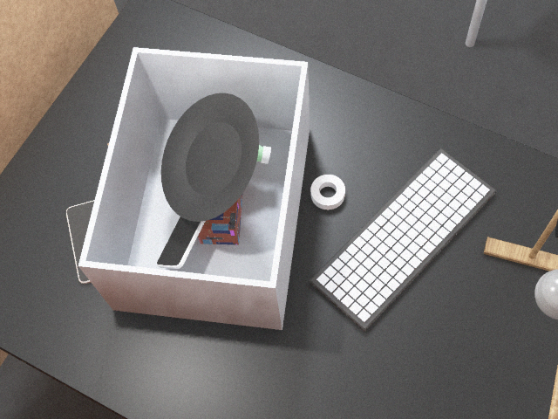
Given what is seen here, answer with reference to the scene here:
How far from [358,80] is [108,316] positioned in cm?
65.7

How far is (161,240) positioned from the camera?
145.4 centimetres

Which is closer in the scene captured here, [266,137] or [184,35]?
[266,137]

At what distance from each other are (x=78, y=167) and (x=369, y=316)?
620mm

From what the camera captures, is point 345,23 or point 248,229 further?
point 345,23

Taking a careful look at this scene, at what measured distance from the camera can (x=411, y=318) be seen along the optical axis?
1374 mm

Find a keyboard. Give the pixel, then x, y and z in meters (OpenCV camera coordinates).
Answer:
[402, 239], at (0.218, 0.053, 1.416)

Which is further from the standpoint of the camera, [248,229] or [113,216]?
[248,229]

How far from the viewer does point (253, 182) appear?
1.493 metres

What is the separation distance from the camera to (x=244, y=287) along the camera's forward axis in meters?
1.193

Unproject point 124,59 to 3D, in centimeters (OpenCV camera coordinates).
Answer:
(-31.4, -30.4, 162.7)

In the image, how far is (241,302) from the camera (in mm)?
1263

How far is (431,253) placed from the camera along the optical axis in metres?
1.406

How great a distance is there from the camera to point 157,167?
59.73 inches

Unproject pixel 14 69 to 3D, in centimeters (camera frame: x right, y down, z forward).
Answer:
(-53.0, -28.0, 160.5)

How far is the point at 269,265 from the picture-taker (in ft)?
4.669

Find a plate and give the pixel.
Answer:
(209, 157)

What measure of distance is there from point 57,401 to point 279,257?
1.089 metres

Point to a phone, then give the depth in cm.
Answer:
[180,243], 137.5 cm

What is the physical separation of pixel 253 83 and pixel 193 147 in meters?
0.156
